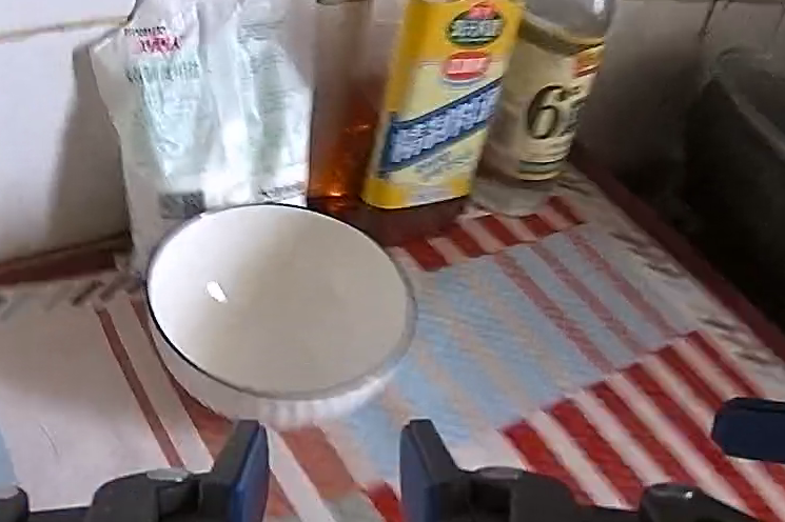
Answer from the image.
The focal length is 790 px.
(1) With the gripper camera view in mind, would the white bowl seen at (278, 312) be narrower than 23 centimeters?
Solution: yes
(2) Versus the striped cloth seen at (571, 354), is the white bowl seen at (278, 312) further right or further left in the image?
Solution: left
